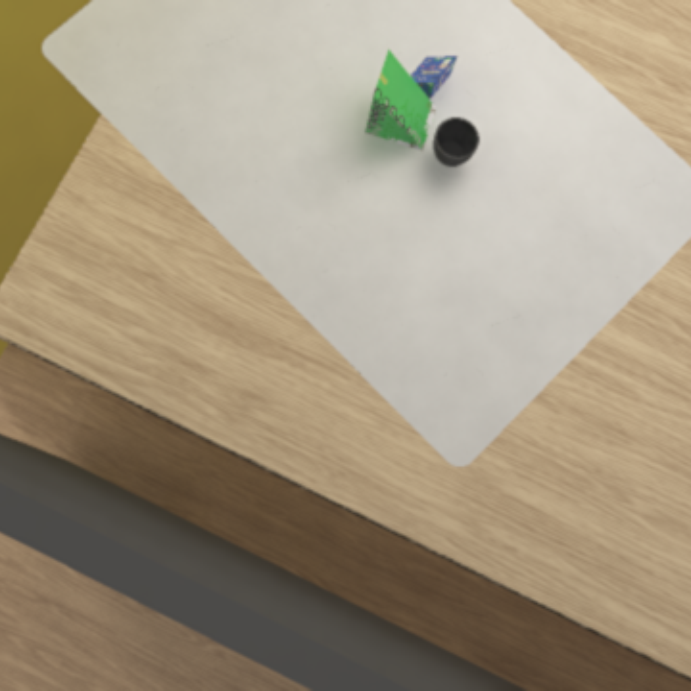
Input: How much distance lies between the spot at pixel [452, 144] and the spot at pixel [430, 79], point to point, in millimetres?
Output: About 75 mm.
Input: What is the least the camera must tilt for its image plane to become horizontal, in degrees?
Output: About 13 degrees.
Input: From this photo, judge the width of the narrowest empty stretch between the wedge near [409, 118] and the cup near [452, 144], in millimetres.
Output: About 14 mm.
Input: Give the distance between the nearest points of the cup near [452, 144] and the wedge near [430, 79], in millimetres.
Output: About 43 mm.
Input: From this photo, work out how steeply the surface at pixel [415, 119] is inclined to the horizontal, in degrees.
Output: About 53 degrees.
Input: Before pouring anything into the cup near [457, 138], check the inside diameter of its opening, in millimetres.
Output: About 44 mm.
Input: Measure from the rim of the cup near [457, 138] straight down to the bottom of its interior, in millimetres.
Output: About 39 mm.
